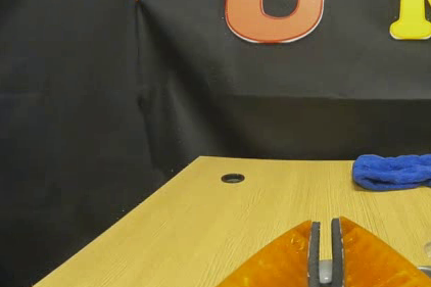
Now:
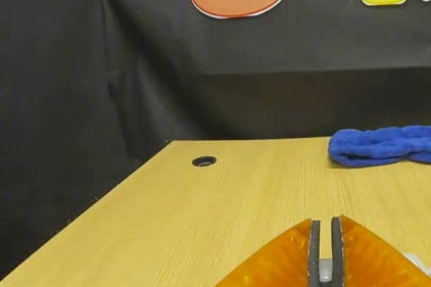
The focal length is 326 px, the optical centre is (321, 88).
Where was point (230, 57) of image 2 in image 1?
[261, 80]
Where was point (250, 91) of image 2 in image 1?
[279, 113]
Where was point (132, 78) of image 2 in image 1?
[162, 92]
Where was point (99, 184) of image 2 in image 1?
[121, 192]
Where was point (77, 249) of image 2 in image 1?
[113, 257]
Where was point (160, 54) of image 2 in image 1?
[193, 72]
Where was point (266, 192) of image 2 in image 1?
[294, 211]
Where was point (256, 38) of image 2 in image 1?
[288, 64]
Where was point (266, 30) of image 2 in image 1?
[297, 56]
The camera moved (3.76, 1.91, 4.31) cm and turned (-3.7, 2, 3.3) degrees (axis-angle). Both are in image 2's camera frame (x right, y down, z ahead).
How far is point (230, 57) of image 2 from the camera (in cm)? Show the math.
Same point in image 1: (261, 80)
Lens distortion: too large to triangulate
Estimated depth ≈ 76.0 cm
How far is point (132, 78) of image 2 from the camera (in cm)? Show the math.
Same point in image 1: (162, 92)
Lens distortion: too large to triangulate
Estimated depth ≈ 79.3 cm
